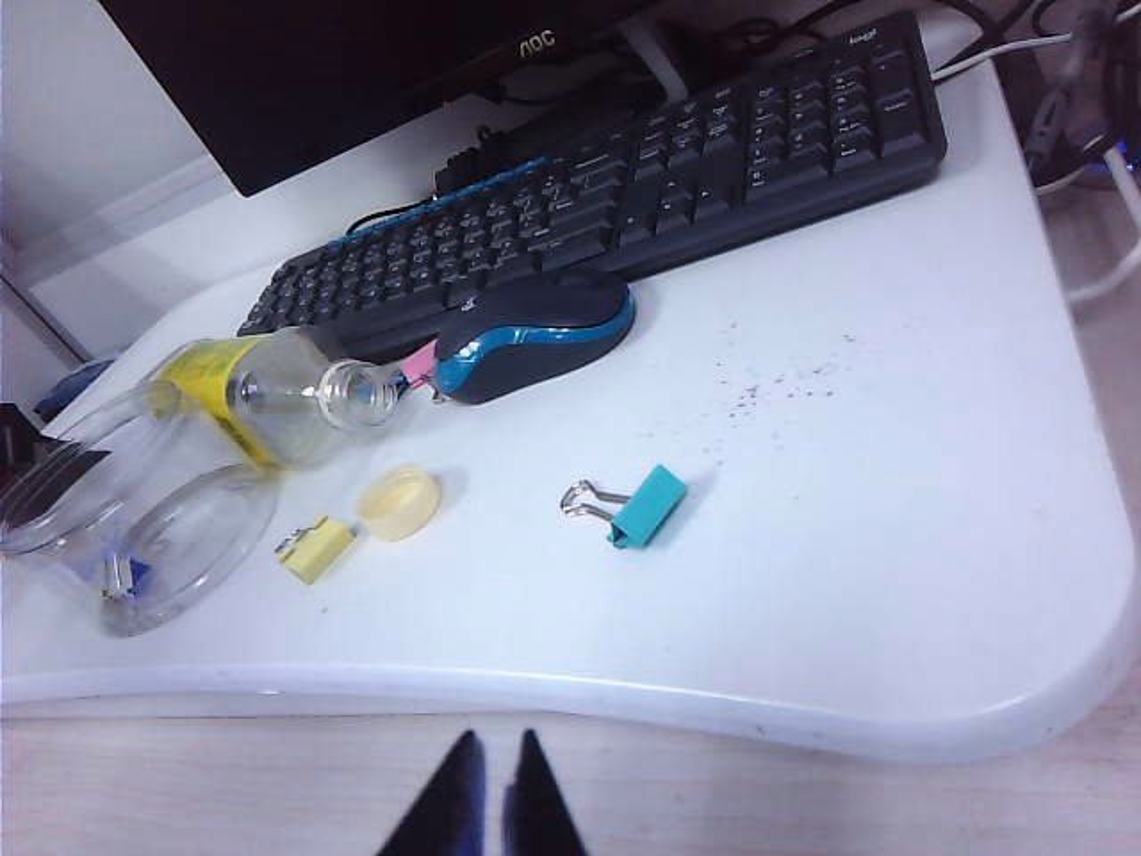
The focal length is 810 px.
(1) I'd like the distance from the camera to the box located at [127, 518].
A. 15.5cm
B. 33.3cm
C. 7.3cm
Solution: B. 33.3cm
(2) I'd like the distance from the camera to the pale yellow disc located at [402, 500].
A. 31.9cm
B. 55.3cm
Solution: A. 31.9cm
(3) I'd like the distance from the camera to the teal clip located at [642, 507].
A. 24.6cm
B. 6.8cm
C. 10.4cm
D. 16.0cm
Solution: A. 24.6cm
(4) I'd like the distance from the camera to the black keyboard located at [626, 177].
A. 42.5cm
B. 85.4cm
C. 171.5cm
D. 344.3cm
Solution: A. 42.5cm
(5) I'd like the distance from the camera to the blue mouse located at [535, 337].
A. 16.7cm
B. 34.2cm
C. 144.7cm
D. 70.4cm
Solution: B. 34.2cm
